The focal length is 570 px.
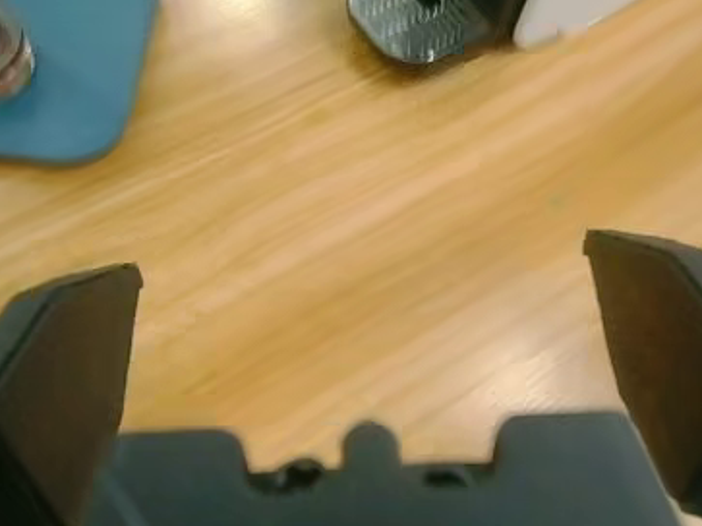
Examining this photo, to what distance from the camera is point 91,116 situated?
368 millimetres

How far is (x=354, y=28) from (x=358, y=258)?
0.174 meters

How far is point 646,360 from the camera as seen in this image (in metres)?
0.096

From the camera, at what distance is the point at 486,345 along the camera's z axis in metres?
0.331

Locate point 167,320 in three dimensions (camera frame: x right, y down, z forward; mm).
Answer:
(-104, 33, 324)

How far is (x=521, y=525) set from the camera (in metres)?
0.047

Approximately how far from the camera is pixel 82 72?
1.249 ft

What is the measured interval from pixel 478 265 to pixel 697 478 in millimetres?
273

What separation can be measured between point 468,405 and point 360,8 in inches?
10.34

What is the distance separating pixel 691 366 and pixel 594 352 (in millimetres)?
270

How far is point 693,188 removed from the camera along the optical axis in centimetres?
38.4

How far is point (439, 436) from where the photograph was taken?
309 millimetres

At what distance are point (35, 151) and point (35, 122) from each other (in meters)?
0.022

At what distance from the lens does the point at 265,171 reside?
1.202 ft

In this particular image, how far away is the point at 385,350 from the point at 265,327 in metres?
0.070

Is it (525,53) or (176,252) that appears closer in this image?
(176,252)

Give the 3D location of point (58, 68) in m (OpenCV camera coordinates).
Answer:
(-0.188, -0.125, 0.381)

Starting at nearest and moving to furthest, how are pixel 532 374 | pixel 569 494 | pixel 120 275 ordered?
pixel 569 494 → pixel 120 275 → pixel 532 374

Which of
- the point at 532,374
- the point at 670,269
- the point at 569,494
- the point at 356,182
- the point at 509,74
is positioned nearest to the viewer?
the point at 569,494

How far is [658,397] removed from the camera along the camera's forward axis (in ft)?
0.300

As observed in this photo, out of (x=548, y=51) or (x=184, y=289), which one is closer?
(x=184, y=289)

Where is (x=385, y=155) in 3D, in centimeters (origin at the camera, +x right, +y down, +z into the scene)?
(2.2, -6.9, 37.7)

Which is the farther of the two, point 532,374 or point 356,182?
point 356,182
